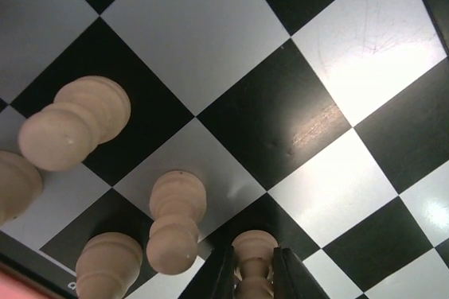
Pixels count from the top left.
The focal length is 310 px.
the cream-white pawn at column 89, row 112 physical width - 1.1 cm
